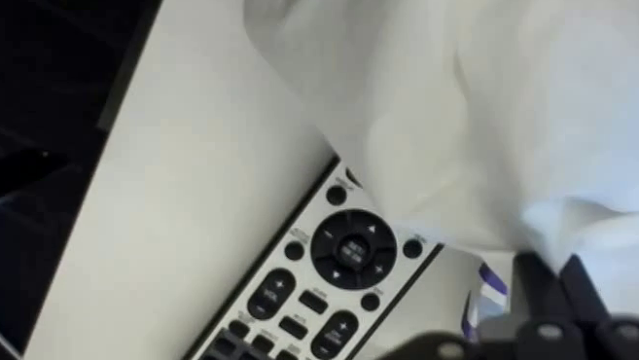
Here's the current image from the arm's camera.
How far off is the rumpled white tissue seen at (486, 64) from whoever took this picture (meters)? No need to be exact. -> That's 0.15 meters.
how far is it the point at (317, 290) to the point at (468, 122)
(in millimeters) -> Somewhere around 116 millimeters.
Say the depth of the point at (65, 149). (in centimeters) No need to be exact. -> It's roughly 103 centimeters from the lens.
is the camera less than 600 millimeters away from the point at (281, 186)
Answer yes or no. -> yes
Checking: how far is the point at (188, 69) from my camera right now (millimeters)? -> Close to 256 millimeters.
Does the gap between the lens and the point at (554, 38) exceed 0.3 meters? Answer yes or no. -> no
